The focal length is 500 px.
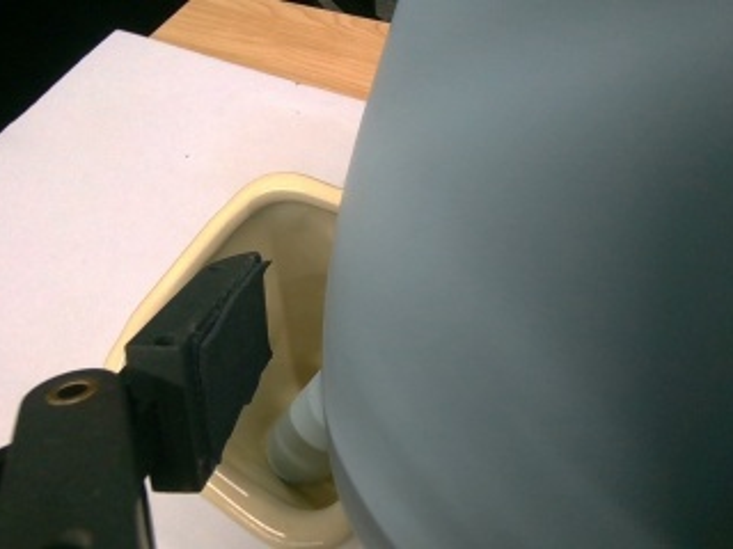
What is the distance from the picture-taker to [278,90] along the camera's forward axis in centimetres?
34.1

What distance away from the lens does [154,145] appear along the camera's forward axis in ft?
1.108

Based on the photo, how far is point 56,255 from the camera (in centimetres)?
30.5

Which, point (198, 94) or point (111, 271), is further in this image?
point (198, 94)

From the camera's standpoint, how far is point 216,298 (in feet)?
0.291

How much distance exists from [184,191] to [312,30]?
0.598 feet

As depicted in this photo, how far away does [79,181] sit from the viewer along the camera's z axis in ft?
1.098

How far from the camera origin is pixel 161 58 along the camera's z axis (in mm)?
389

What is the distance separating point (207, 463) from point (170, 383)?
0.053ft

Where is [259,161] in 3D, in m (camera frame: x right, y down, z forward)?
(-0.065, -0.070, 0.310)

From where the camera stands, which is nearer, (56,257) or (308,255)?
(308,255)

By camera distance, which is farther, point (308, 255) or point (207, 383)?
point (308, 255)

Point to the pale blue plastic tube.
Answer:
[615,284]

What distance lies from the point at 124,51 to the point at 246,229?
341mm

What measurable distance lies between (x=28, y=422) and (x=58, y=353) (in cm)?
23.4

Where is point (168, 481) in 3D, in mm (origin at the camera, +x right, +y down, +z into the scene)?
(-31, 32, 79)

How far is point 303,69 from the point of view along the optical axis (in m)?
0.374

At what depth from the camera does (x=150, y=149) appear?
0.336 meters
